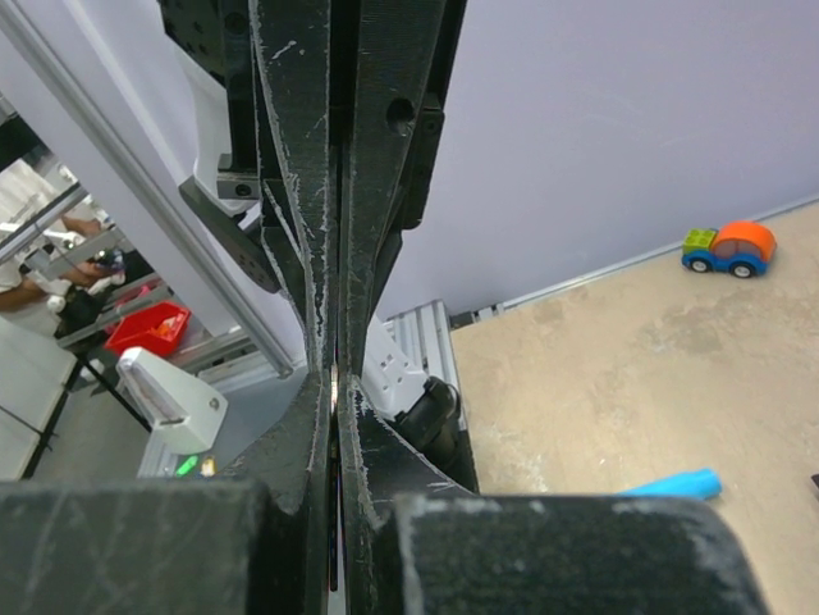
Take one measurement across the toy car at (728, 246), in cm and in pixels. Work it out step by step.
Actual span ≈ 6.1 cm
Opposite edges: (726, 270), (732, 222)
Apparent span = √((732 − 726)² + (270 − 222)²) = 48 px
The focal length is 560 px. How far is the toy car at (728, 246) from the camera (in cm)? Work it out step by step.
Depth = focal length × actual span / apparent span = 560 × 6.1 / 48 = 71.2 cm
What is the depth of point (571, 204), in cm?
81.3
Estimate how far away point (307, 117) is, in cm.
15.0
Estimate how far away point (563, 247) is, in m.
0.86
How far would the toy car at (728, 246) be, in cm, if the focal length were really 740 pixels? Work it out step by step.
Depth = focal length × actual span / apparent span = 740 × 6.1 / 48 = 94.0 cm
